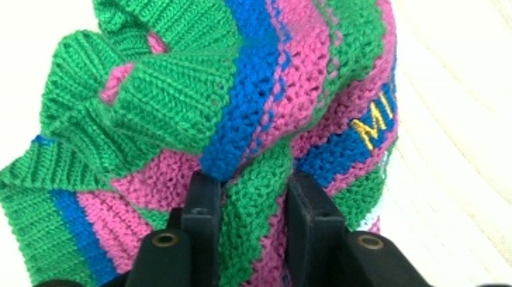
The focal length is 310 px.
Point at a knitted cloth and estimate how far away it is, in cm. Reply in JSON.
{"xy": [237, 89], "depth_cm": 7.6}
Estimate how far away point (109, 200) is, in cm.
10.0
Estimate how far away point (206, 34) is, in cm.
9.4
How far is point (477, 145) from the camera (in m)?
0.118
